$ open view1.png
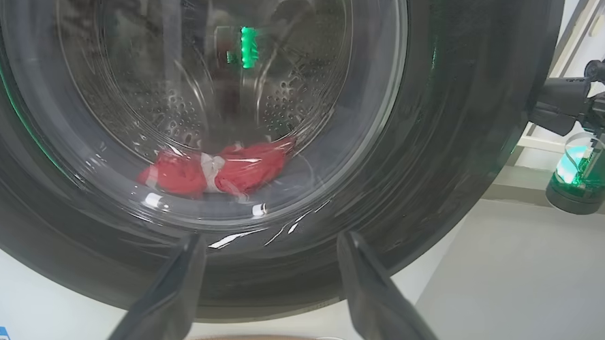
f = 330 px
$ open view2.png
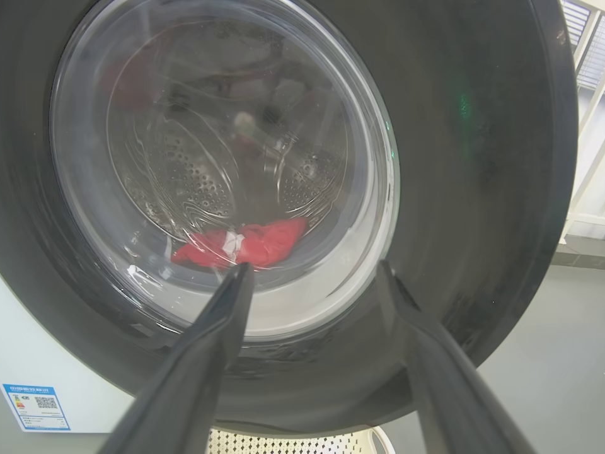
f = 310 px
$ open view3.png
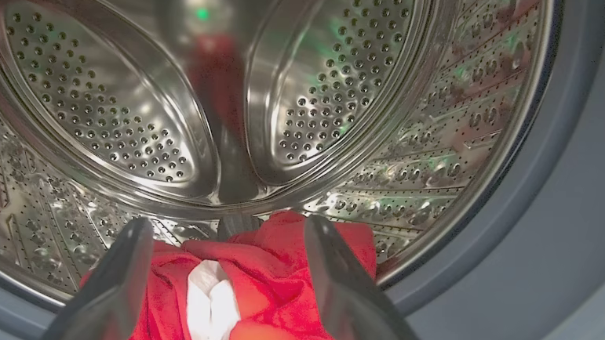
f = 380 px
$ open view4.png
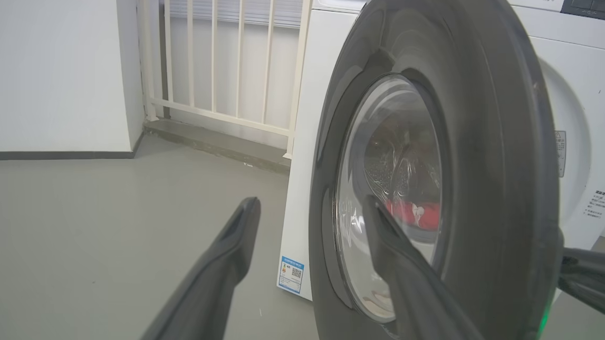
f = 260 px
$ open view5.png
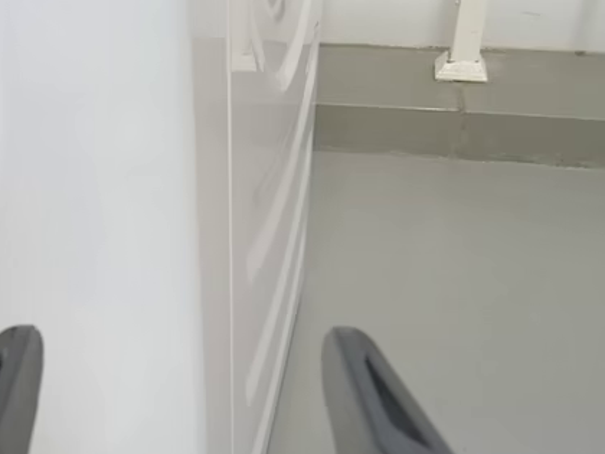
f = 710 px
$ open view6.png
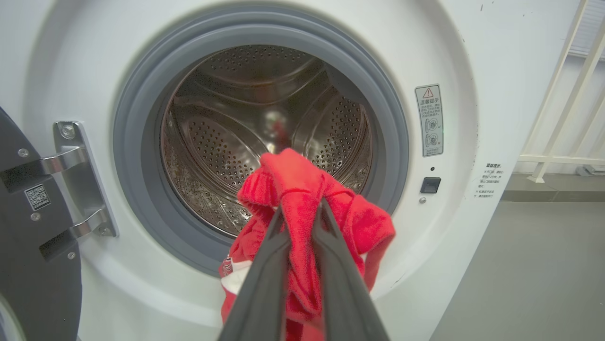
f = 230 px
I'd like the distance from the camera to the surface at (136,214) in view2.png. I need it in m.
Estimated at 0.372 meters.
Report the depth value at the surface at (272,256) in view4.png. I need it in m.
0.896 meters from the camera.
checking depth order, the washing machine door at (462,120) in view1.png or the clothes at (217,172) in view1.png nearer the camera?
The washing machine door, it seems.
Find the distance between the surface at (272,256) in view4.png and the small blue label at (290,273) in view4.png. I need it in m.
About 0.214 meters, straight-line.
